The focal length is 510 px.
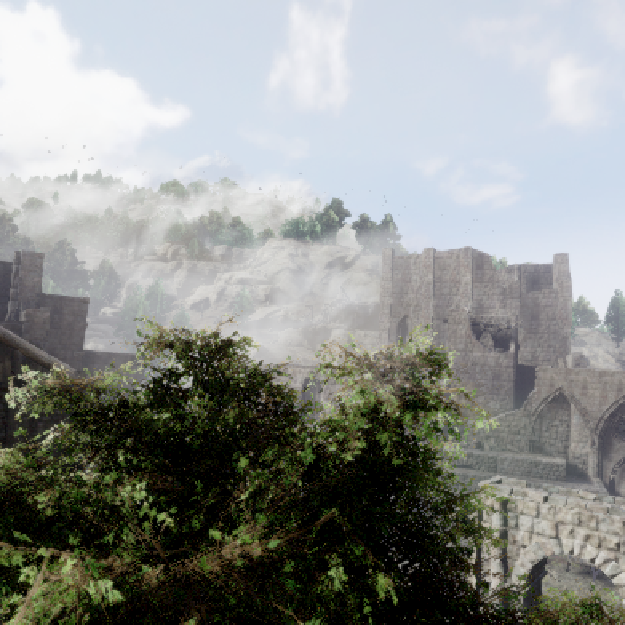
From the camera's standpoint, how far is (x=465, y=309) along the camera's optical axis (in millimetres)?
47480

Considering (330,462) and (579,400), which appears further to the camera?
(579,400)

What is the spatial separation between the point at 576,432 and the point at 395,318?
94.1 feet

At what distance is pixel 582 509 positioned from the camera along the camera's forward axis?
15469 mm

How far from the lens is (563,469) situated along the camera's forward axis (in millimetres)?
30490

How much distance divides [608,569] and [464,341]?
33295mm

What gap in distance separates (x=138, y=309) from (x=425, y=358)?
7133 cm

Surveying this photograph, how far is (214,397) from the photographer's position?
22.7 feet

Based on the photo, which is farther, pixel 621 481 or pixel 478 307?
pixel 478 307

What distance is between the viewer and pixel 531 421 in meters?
34.9

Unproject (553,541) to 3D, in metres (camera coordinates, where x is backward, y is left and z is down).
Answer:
(-15.75, -7.55, 7.10)

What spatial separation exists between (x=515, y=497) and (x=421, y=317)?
4257 cm

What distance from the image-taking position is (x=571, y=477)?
105 feet

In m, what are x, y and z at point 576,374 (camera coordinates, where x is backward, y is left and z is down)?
(-33.58, -17.63, 4.14)

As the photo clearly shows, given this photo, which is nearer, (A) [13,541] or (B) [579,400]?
(A) [13,541]

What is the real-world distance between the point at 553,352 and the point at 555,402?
2030cm

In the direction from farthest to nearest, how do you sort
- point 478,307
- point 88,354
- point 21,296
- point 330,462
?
point 478,307, point 88,354, point 21,296, point 330,462

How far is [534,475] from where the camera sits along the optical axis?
102 feet

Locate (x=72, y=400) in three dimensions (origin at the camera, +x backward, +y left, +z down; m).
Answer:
(-7.50, 3.45, 1.27)

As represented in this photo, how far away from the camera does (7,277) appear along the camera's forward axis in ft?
124

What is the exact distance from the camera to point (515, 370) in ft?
156

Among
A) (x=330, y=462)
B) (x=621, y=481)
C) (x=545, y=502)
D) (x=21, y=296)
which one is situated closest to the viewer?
(x=330, y=462)

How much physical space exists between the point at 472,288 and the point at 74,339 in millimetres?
40605
